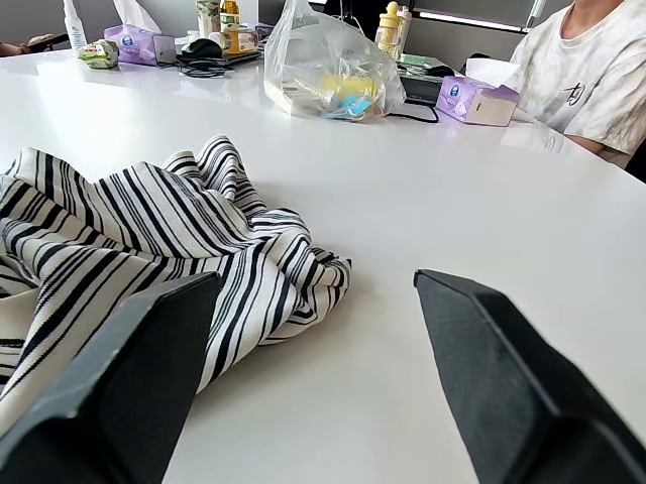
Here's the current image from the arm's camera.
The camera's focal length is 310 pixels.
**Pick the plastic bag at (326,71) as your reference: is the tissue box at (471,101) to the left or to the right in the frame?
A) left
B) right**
B

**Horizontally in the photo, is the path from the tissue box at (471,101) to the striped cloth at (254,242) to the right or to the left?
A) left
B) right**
A

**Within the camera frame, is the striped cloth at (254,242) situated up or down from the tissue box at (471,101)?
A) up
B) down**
B

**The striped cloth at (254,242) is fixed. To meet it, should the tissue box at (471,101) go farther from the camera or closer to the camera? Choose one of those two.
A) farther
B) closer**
B

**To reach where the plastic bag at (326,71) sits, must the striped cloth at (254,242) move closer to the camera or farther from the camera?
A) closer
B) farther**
B

